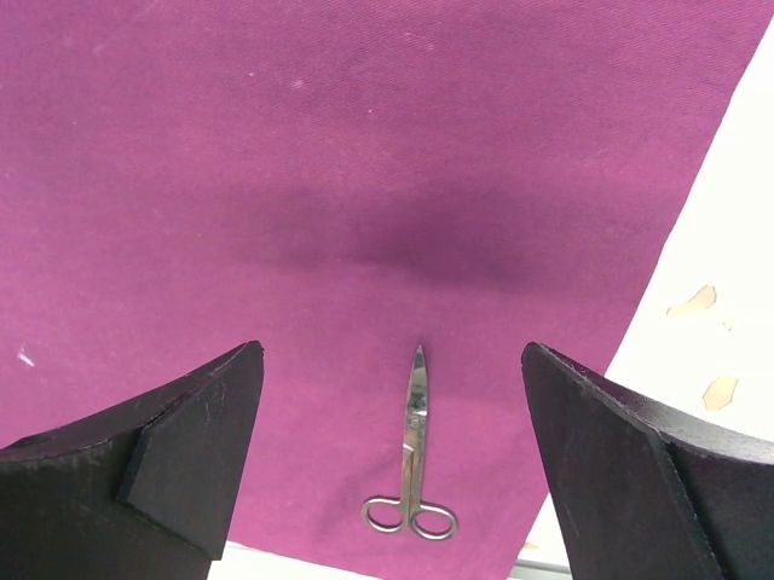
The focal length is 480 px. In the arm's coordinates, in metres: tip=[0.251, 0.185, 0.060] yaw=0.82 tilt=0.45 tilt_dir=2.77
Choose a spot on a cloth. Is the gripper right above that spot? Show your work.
Cloth: at (342, 181)
Spot straight below the gripper: (414, 288)
Offset right in the image ≈ -0.028 m
Offset up in the image ≈ 0.043 m
Image right, in the arm's axes = (cos(yaw), sin(yaw)) = (cos(0.82), sin(0.82)) = (0.682, 0.731)
Image up, in the arm's axes = (-sin(yaw), cos(yaw)) = (-0.731, 0.682)
Move = offset right × image right + offset up × image up = -0.028 × (0.682, 0.731) + 0.043 × (-0.731, 0.682) = (-0.051, 0.009) m
Goal = tip + move = (0.251, 0.185) + (-0.051, 0.009) = (0.200, 0.194) m
Distance to move = √((-0.051)² + 0.009²) = 0.052 m
Lined up (within 0.02 m)? 0.052 ≥ 0.02, so no
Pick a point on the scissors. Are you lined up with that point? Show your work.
Scissors: at (409, 504)
Spot straight below the gripper: (414, 288)
Offset right in the image ≈ -0.002 m
Offset up in the image ≈ -0.132 m
Image right, in the arm's axes = (cos(yaw), sin(yaw)) = (cos(0.82), sin(0.82)) = (0.682, 0.731)
Image up, in the arm's axes = (-sin(yaw), cos(yaw)) = (-0.731, 0.682)
Move = offset right × image right + offset up × image up = -0.002 × (0.682, 0.731) + (-0.132) × (-0.731, 0.682) = (0.095, -0.091) m
Goal = tip + move = (0.251, 0.185) + (0.095, -0.091) = (0.346, 0.094) m
Distance to move = √(0.095² + (-0.091)²) = 0.132 m
Lined up (within 0.02 m)? 0.132 ≥ 0.02, so no
